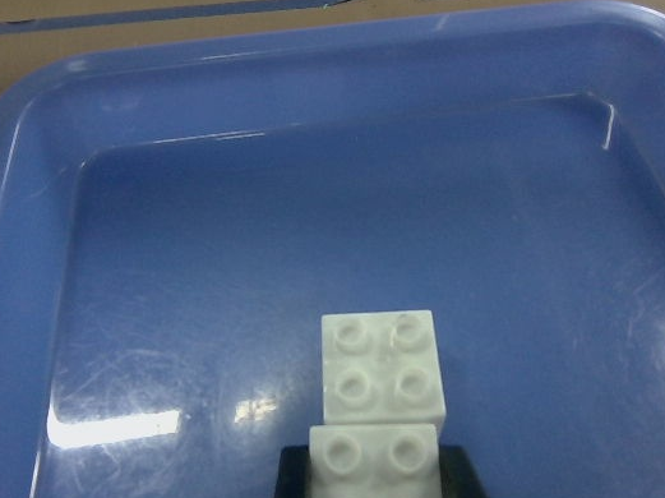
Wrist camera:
Operator: How far is the surface at (472, 314) from me, looking through this camera?
Robot: The surface at (472, 314) sits about 0.192 meters away.
Operator: How far is the surface at (363, 248) from me, looking through this camera?
Robot: The surface at (363, 248) sits about 0.209 meters away.
Operator: How far is the surface at (661, 415) from me, looking through this camera?
Robot: The surface at (661, 415) sits about 0.170 meters away.
Operator: How far is the surface at (24, 475) from me, looking through this camera?
Robot: The surface at (24, 475) sits about 0.164 meters away.
Operator: How far is the surface at (627, 204) from me, looking through this camera?
Robot: The surface at (627, 204) sits about 0.215 meters away.
Operator: How far is the surface at (104, 277) from me, looking through this camera?
Robot: The surface at (104, 277) sits about 0.206 meters away.
Operator: At what distance from the camera does the surface at (467, 356) appear?
Robot: It's roughly 0.183 meters from the lens.
Operator: What is the Euclidean distance between the surface at (661, 415) and the surface at (24, 475)?
Robot: Somewhere around 0.183 meters.
